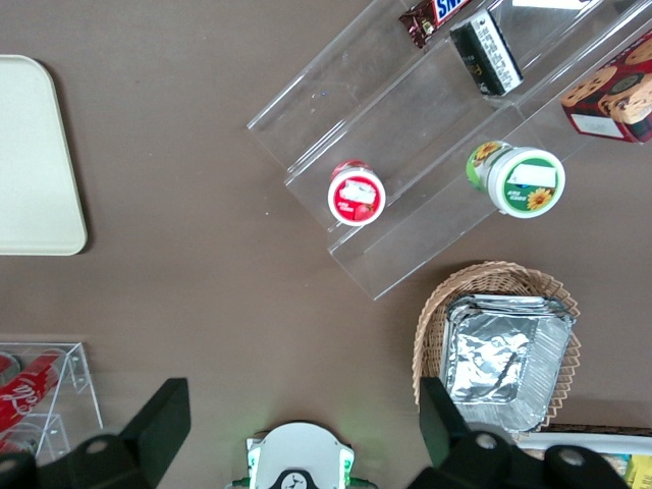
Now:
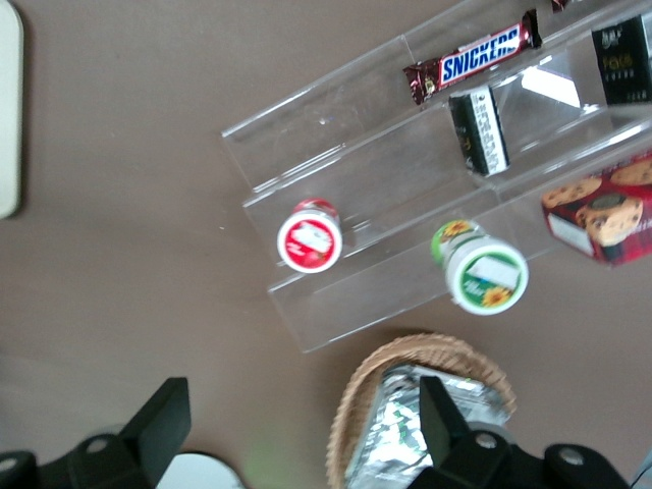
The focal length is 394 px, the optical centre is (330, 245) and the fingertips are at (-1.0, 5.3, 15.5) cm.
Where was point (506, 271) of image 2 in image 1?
[544, 172]
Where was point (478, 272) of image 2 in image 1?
[518, 179]
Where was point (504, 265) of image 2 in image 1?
[541, 167]
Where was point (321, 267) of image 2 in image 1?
[372, 217]
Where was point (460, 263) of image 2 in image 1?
[499, 176]
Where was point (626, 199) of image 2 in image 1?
[643, 75]
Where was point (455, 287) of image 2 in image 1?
[500, 199]
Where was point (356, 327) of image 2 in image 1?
[415, 265]
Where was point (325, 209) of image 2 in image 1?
[361, 166]
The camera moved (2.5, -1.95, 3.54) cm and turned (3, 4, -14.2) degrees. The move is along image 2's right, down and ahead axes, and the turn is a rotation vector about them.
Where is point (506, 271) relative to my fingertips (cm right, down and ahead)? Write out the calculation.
In image 1: (544, 172)
Lens distortion: small
With the camera's turn undone = (544, 172) rotated by (-3, -4, 14.2) degrees = (517, 244)
Parallax in y = 244 - 271 = -27 px
Pixels from centre = 244 - 245 = -1 px
Depth = (focal length × move down - pixels from centre × move ahead) / parallax = (394 × (-1.95) - (-1) × 3.54) / (-27) = (-768.3 - (-3.54)) / (-27) = -764.76 / (-27) = 28.3 cm
Right of the camera = (x - centre x) × depth / focal length = (506 - 330) × 28.3 / 394 = 12.6 cm
Down from the camera = (y - centre y) × depth / focal length = (271 - 245) × 28.3 / 394 = 1.9 cm
Offset = (right, down, depth) - fingertips = (12.6, 1.9, 28.3) - (-1.0, 5.3, 15.5) = (13.6, -3.4, 12.8) cm
Is that point where the fingertips would close? no
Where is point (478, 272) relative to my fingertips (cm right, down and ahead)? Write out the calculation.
In image 1: (518, 179)
Lens distortion: small
With the camera's turn undone = (518, 179) rotated by (-3, -4, 14.2) degrees = (492, 245)
Parallax in y = 245 - 272 = -27 px
Pixels from centre = 245 - 245 = 0 px
Depth = (focal length × move down - pixels from centre × move ahead) / parallax = (394 × (-1.95) - 0 × 3.54) / (-27) = (-768.3 - 0) / (-27) = -768.3 / (-27) = 28.5 cm
Right of the camera = (x - centre x) × depth / focal length = (478 - 330) × 28.5 / 394 = 10.7 cm
Down from the camera = (y - centre y) × depth / focal length = (272 - 245) × 28.5 / 394 = 2.0 cm
Offset = (right, down, depth) - fingertips = (10.7, 2.0, 28.5) - (-1.0, 5.3, 15.5) = (11.7, -3.3, 13.0) cm
Is that point where the fingertips would close? no
